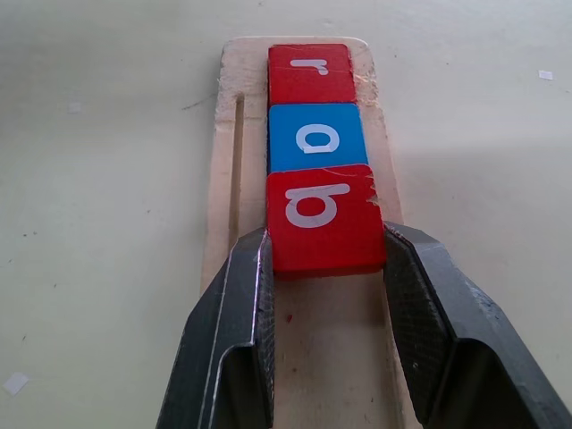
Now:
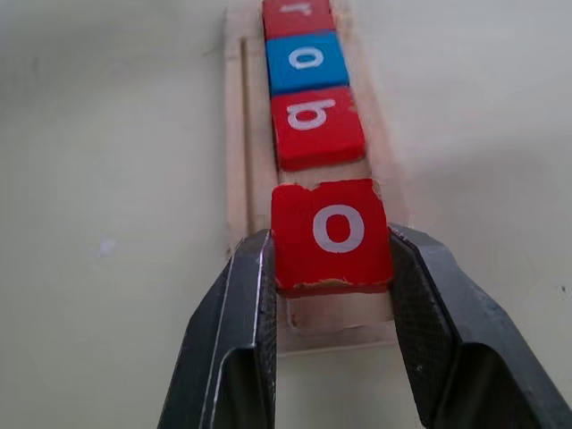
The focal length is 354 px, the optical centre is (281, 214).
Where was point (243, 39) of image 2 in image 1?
[240, 97]
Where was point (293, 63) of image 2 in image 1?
[301, 144]
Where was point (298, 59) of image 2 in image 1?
[308, 140]
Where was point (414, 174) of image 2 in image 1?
hidden
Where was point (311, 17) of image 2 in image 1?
[324, 84]
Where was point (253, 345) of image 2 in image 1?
on the gripper
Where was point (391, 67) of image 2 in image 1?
[414, 157]
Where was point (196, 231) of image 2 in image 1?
[155, 361]
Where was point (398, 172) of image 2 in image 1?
hidden
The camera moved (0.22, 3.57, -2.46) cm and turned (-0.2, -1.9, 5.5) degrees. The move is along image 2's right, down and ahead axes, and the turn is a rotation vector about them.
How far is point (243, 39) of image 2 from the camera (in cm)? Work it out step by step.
Same point in image 1: (240, 97)
Lens distortion: small
Corrected for the turn = (240, 97) rotated by (0.2, 1.9, -5.5) degrees = (241, 100)
Shift in y = 100 - 39 = 61 px
Pixels from centre = 100 - 214 = -114 px
Depth = (focal length * move down - pixels from centre * move ahead) / shift = (354 * 3.57 - (-114) * (-2.46)) / 61 = (1263.78 - 280.44) / 61 = 983.34 / 61 = 16.1 cm
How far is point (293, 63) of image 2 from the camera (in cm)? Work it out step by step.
Same point in image 1: (301, 144)
Lens distortion: small
Corrected for the turn = (301, 144) rotated by (0.2, 1.9, -5.5) degrees = (306, 140)
Shift in y = 140 - 63 = 77 px
Pixels from centre = 140 - 214 = -74 px
Depth = (focal length * move down - pixels from centre * move ahead) / shift = (354 * 3.57 - (-74) * (-2.46)) / 77 = (1263.78 - 182.04) / 77 = 1081.74 / 77 = 14.0 cm
